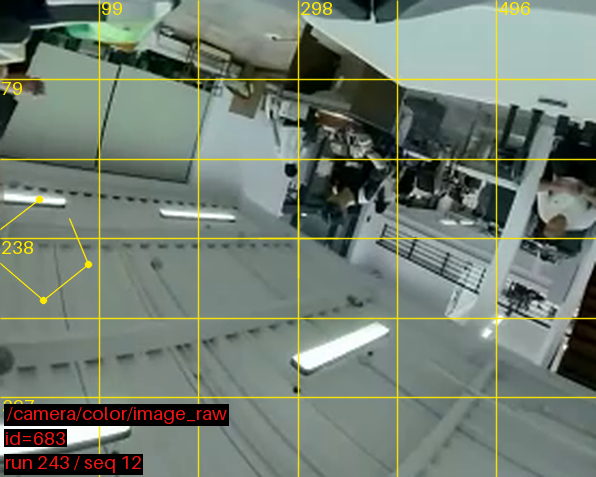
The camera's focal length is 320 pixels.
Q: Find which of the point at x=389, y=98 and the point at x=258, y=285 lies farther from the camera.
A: The point at x=258, y=285 sits farther back.
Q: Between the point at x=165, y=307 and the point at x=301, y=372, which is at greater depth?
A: The point at x=165, y=307 sits farther back.
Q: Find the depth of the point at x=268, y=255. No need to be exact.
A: Approximately 541 centimeters.
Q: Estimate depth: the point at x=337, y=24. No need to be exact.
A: The depth is 92 centimeters.
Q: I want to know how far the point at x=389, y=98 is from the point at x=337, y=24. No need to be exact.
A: The distance is about 120 centimeters.
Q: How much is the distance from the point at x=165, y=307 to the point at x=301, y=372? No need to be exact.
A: Estimated: 161 centimeters.
